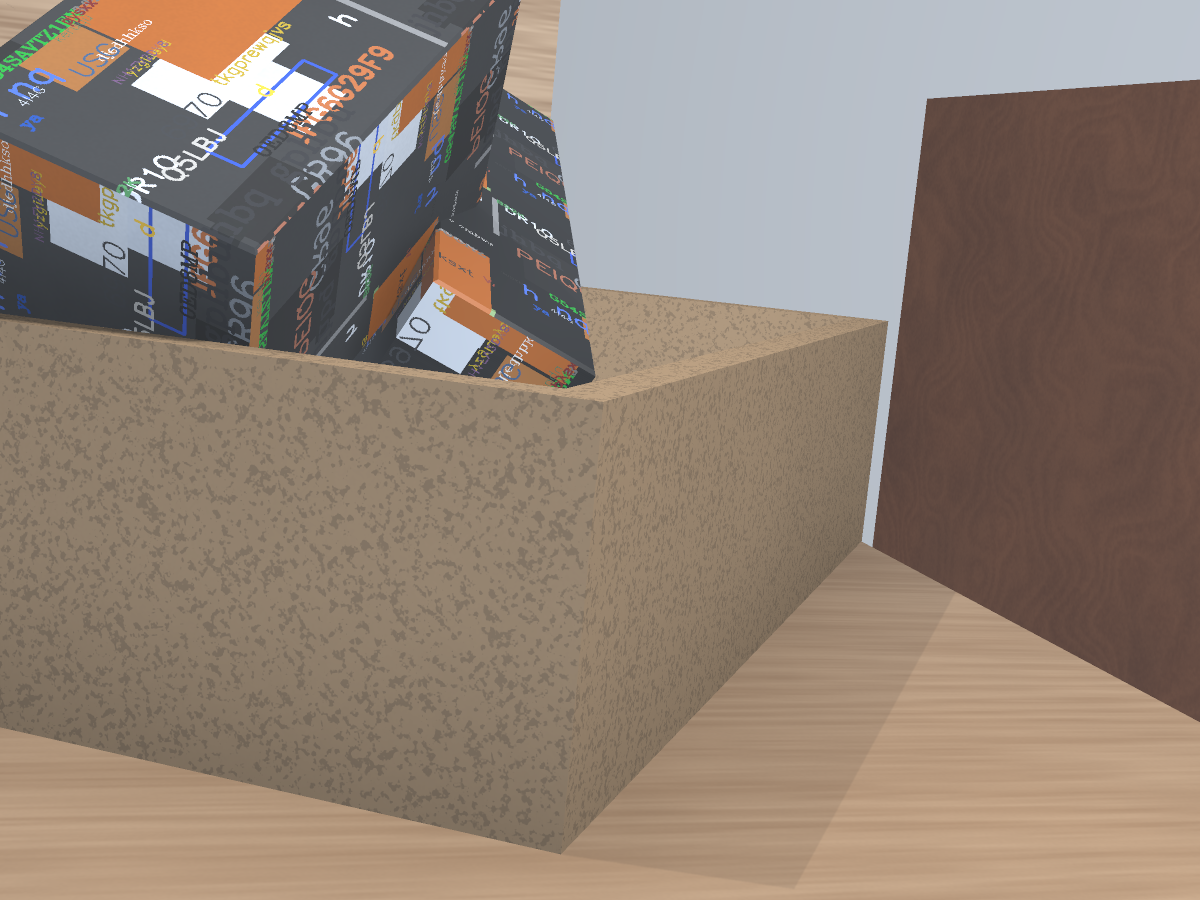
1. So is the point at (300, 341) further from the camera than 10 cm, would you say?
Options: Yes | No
Yes
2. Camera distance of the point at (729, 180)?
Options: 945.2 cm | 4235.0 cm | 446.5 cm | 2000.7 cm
446.5 cm
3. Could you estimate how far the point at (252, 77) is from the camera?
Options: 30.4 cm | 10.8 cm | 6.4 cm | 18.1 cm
30.4 cm
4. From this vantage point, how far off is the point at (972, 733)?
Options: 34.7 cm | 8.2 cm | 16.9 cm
34.7 cm
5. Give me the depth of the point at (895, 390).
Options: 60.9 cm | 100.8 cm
100.8 cm
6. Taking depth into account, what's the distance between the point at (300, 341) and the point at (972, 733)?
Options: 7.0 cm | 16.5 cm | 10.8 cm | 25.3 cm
16.5 cm
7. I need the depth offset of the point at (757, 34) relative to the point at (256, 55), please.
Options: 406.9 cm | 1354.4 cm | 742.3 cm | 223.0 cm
406.9 cm
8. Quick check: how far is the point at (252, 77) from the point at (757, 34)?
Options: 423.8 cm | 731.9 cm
423.8 cm
